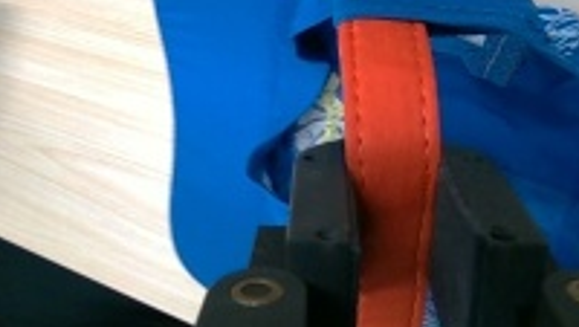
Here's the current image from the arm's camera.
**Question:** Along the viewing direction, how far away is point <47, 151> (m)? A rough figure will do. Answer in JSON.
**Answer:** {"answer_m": 0.39}

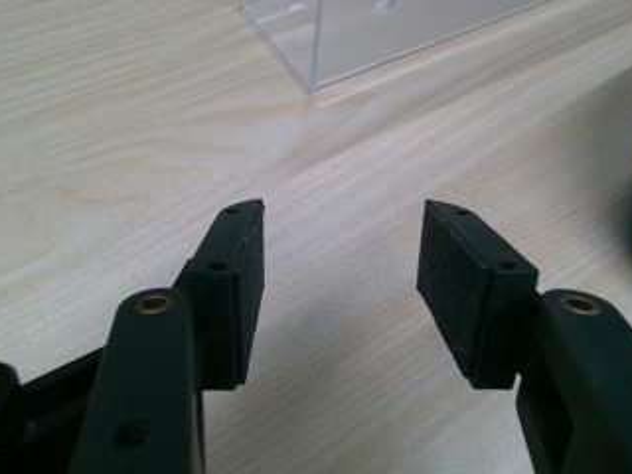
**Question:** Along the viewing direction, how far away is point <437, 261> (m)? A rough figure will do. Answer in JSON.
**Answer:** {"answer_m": 0.10}

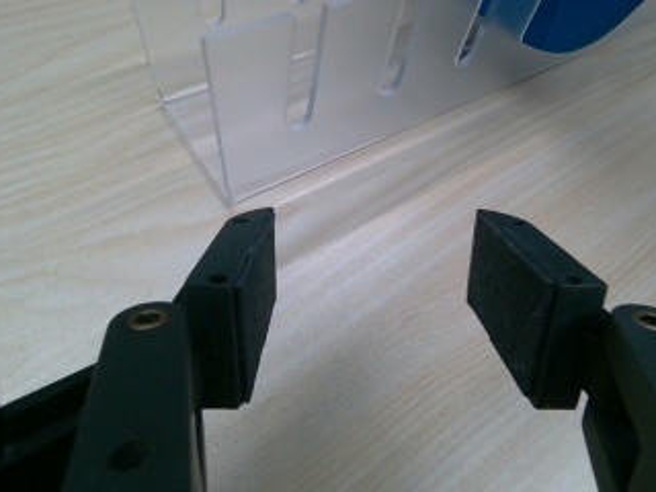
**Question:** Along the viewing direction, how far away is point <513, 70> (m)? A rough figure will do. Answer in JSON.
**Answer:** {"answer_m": 0.21}

